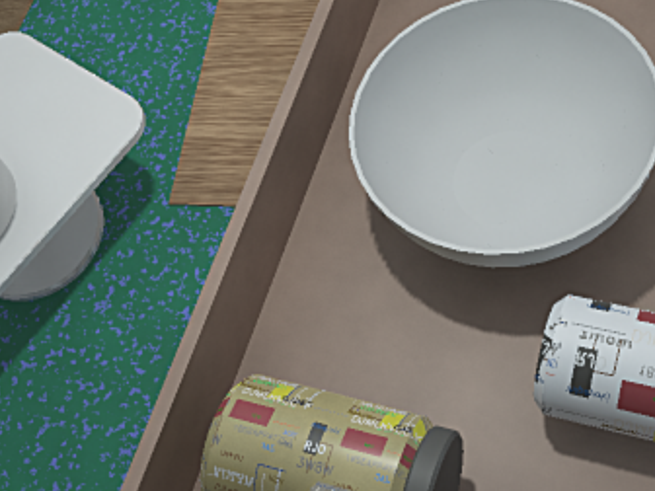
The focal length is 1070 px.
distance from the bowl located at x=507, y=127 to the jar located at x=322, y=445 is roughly twenty-eight centimetres
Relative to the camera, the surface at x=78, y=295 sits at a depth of seventy-five centimetres.
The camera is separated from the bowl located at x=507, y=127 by seventy-two centimetres.
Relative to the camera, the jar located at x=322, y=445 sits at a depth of fifty-six centimetres.
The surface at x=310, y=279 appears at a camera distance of seventy-one centimetres.
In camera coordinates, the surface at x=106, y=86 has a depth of seventy-one centimetres.
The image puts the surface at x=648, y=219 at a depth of sixty-seven centimetres.
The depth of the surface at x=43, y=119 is seventy-one centimetres.
